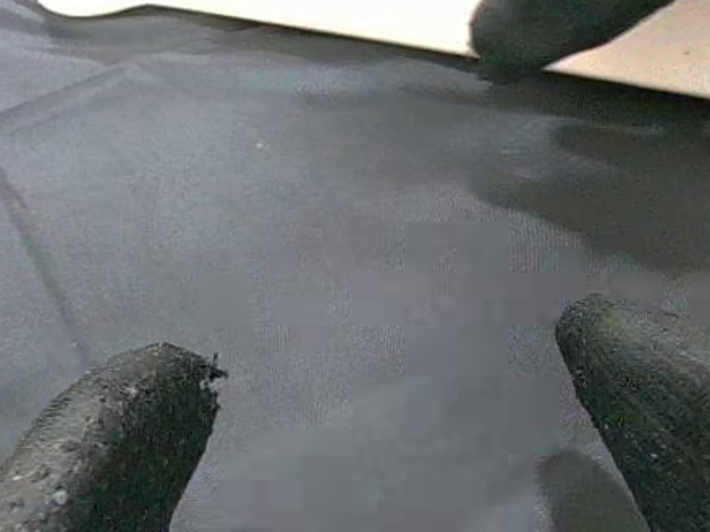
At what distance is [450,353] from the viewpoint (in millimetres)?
162

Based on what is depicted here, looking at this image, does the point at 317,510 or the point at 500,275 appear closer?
the point at 317,510

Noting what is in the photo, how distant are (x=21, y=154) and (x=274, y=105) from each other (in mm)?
84

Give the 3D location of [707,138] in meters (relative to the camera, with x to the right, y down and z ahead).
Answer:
(0.109, -0.039, 0.207)

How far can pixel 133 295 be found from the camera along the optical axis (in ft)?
0.587

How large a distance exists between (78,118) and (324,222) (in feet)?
0.333

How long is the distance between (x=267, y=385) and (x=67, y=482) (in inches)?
3.75

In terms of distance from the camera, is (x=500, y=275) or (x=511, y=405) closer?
(x=511, y=405)

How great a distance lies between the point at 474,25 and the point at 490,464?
4.13 inches

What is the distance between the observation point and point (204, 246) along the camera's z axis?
18.9 centimetres

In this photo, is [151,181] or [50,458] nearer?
[50,458]

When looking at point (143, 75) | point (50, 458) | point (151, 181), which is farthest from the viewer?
point (143, 75)

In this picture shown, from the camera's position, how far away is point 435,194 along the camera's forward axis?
198 millimetres

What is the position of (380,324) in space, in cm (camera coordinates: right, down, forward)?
(0.7, 1.5, 16.9)

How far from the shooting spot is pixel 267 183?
0.674 ft

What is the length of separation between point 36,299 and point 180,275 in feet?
0.126

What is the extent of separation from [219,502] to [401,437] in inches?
1.65

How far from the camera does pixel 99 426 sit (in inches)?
2.81

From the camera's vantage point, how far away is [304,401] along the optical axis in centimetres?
15.5

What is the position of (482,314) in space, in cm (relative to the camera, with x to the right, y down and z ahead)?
(3.2, 1.3, 16.9)

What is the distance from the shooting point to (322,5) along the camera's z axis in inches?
10.02

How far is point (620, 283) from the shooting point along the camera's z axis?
17.3 centimetres

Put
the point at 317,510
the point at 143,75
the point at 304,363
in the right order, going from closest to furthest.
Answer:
the point at 317,510 → the point at 304,363 → the point at 143,75
